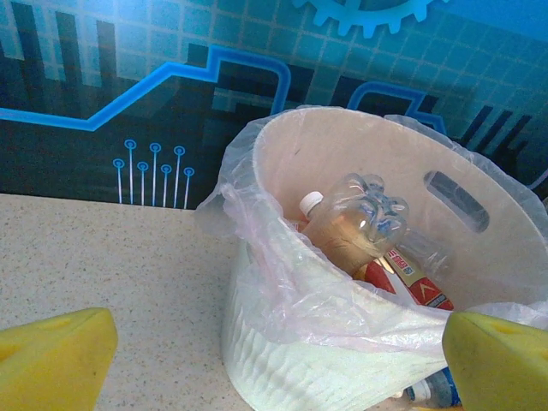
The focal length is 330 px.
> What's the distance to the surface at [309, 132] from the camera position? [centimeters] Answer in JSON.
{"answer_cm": 36.8}
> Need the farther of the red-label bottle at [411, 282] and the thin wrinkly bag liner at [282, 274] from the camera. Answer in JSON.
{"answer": "red-label bottle"}
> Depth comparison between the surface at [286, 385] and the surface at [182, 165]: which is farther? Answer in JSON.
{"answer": "surface at [182, 165]"}
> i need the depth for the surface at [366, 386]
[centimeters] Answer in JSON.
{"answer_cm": 27.1}
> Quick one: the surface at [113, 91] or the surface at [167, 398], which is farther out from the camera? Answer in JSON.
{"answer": "surface at [113, 91]"}
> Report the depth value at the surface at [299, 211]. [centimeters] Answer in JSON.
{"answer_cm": 40.8}
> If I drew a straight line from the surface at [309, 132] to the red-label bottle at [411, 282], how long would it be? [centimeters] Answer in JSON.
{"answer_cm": 18.6}
